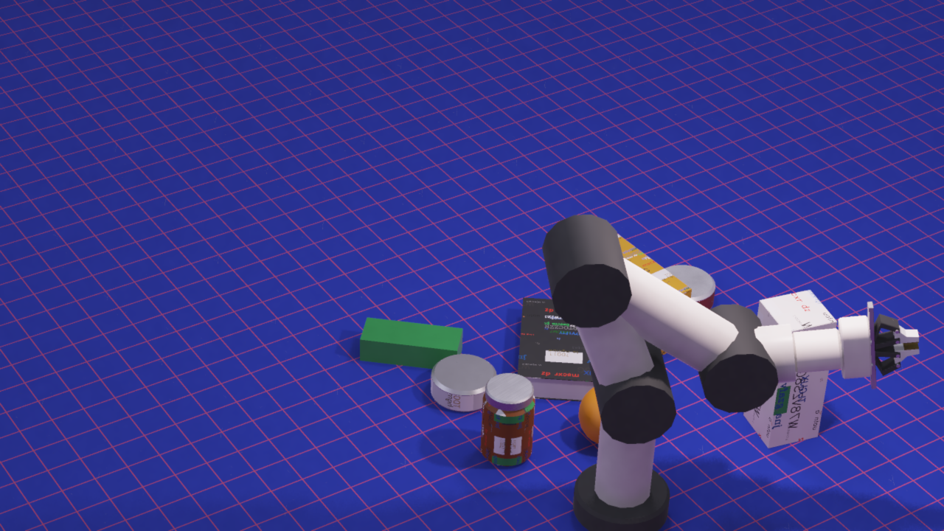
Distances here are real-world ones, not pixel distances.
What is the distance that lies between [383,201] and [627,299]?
85.0cm

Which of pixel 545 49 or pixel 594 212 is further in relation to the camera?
pixel 545 49

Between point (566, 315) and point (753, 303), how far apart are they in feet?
2.184

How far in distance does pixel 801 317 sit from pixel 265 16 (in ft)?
4.315

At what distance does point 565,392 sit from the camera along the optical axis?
2697 millimetres

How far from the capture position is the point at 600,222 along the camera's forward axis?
7.631ft

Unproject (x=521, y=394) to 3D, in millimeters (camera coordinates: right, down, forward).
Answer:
(60, 158, 2542)

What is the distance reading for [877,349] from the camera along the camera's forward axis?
95.25 inches

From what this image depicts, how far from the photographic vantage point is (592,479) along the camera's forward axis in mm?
2524

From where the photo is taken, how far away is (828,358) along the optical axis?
2.407m

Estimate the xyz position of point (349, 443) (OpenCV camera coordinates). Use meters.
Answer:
(-0.154, 0.225, 2.618)

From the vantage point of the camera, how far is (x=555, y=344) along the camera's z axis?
8.992 ft

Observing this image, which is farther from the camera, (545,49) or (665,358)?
(545,49)

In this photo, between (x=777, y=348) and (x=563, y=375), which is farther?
(x=563, y=375)

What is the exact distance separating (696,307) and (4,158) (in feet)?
4.075

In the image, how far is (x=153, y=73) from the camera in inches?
131.82

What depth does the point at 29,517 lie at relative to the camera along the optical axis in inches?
97.99
